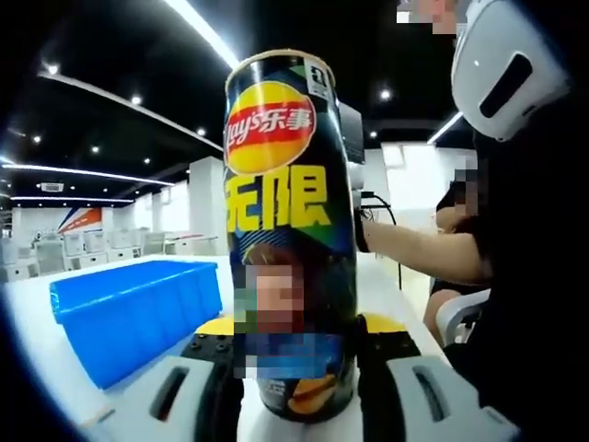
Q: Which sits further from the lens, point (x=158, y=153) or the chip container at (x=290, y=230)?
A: point (x=158, y=153)
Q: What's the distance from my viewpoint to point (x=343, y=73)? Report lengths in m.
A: 2.115
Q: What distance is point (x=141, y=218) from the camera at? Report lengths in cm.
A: 493.5
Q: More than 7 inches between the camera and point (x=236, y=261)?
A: No.
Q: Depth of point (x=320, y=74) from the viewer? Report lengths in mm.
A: 76
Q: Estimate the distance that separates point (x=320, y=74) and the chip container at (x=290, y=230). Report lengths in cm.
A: 7.9
